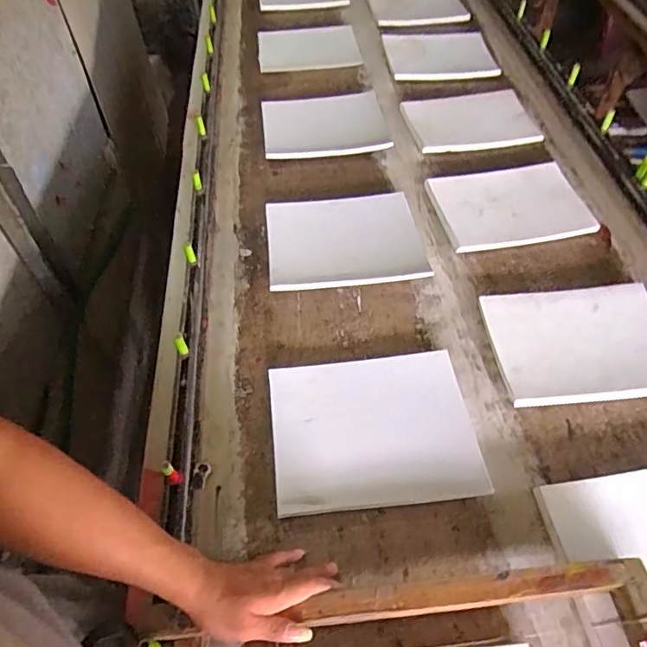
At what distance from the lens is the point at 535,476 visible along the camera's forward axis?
25.93 inches

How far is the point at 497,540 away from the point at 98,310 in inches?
48.02

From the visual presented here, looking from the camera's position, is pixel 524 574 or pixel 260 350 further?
pixel 260 350

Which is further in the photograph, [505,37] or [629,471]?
[505,37]

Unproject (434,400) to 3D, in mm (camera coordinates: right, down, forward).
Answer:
(155, 108, 714)

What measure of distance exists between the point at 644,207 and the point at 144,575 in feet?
3.17

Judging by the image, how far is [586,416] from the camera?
2.316 ft

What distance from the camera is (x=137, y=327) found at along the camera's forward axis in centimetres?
148.1

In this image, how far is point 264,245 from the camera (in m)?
0.91

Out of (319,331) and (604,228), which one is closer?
(319,331)

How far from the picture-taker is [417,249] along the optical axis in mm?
876

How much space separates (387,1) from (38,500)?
148.6 centimetres

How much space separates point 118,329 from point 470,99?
1098mm

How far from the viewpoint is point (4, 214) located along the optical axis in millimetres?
866

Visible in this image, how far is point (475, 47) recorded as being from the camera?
1.21 metres

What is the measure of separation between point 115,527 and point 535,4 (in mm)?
2158

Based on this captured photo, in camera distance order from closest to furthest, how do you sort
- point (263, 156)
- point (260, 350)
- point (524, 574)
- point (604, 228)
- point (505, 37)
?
point (524, 574) → point (260, 350) → point (604, 228) → point (263, 156) → point (505, 37)

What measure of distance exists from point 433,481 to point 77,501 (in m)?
0.41

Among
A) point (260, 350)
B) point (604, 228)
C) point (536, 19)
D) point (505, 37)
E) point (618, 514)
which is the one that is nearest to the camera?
point (618, 514)

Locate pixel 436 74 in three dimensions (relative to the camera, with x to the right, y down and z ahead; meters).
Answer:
(0.266, -0.585, 1.204)

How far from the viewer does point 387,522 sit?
2.072ft

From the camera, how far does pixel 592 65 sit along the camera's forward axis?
1775mm

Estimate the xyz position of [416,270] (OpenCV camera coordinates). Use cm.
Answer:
(15.6, -8.9, 85.5)
